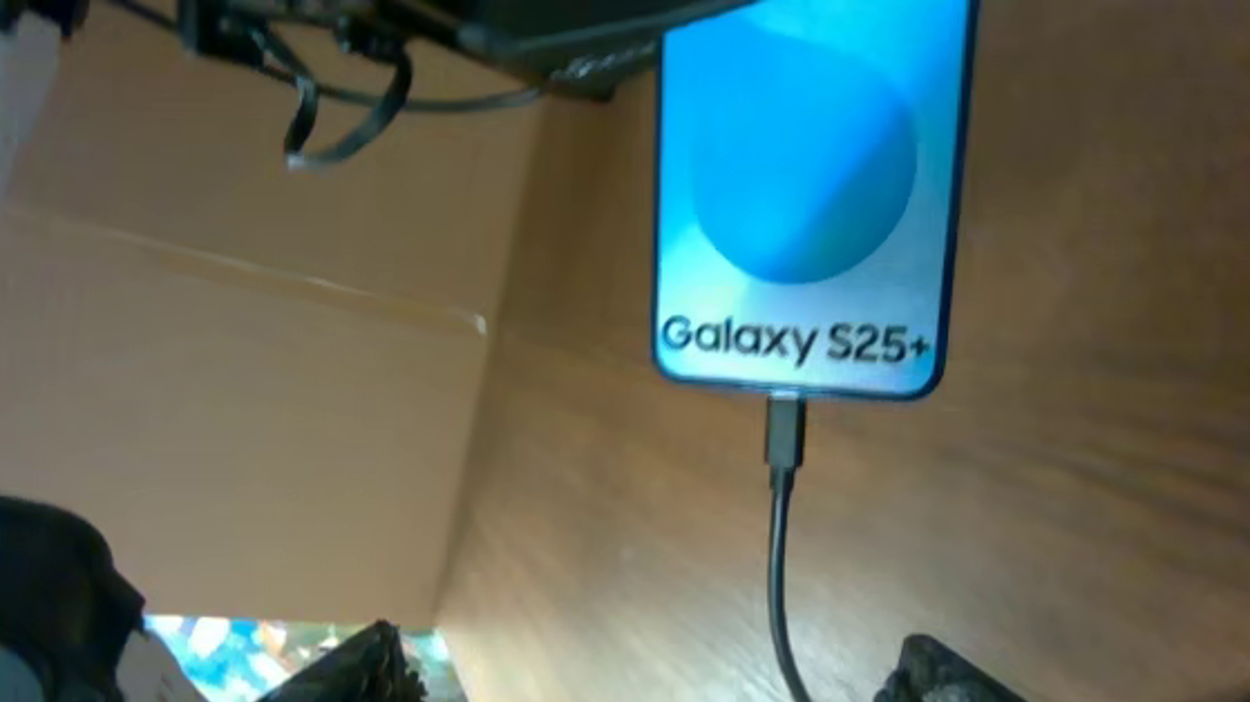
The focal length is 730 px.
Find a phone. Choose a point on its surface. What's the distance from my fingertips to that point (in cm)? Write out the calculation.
Where the fingertips would meet: at (653, 666), depth: about 9.5 cm
Phone: at (812, 99), depth: about 16.9 cm
Ahead = object depth - fingertip depth = 16.9 - 9.5 = 7.4 cm
Right of the fingertips: about 3.7 cm
Down from the fingertips: about -10.5 cm
Straight-line distance = sqrt(ahead^2 + right^2 + down^2) = sqrt(7.4^2 + 3.7^2 + (-10.5)^2) = 13.4 cm
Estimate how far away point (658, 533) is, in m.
0.470
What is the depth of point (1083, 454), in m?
0.238
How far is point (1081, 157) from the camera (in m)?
0.258
